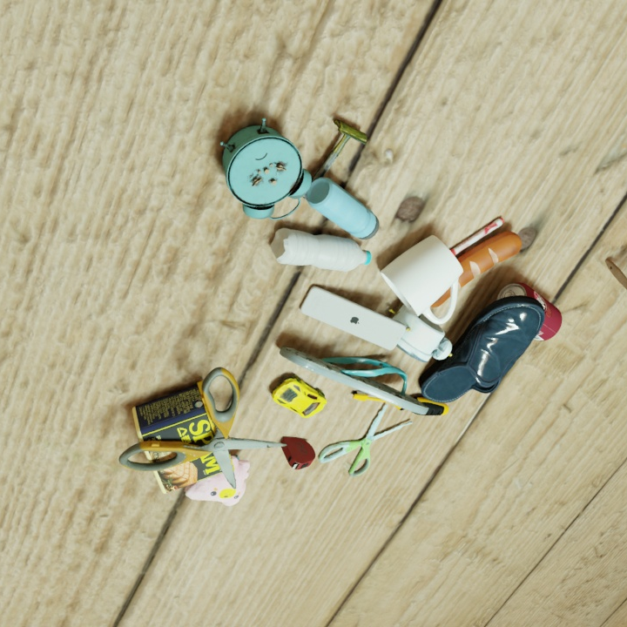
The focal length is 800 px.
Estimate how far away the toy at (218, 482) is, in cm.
121.5
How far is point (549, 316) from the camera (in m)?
1.229
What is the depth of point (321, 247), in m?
1.004
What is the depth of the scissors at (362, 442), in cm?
134.4
